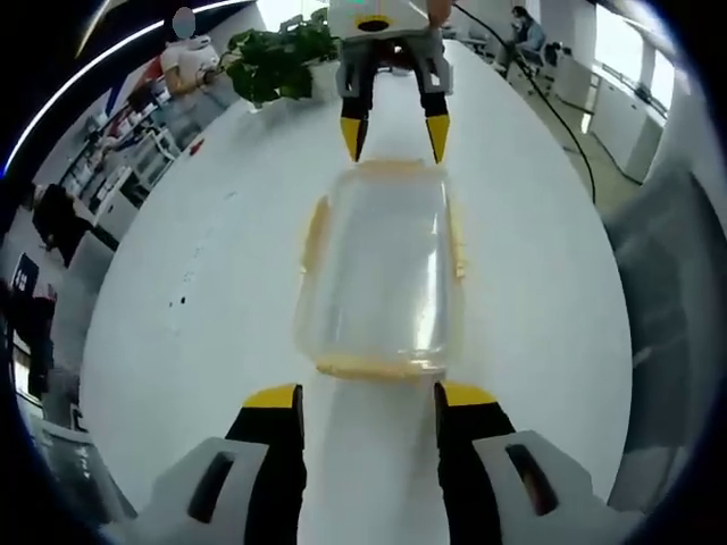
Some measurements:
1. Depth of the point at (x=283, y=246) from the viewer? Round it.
The point at (x=283, y=246) sits about 28 cm away.
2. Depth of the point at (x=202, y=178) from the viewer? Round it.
The point at (x=202, y=178) sits about 44 cm away.
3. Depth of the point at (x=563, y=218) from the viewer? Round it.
The point at (x=563, y=218) sits about 23 cm away.
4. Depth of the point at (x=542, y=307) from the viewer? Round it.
The point at (x=542, y=307) sits about 19 cm away.
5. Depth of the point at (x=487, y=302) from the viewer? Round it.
The point at (x=487, y=302) sits about 21 cm away.
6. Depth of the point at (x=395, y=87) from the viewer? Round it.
The point at (x=395, y=87) sits about 48 cm away.
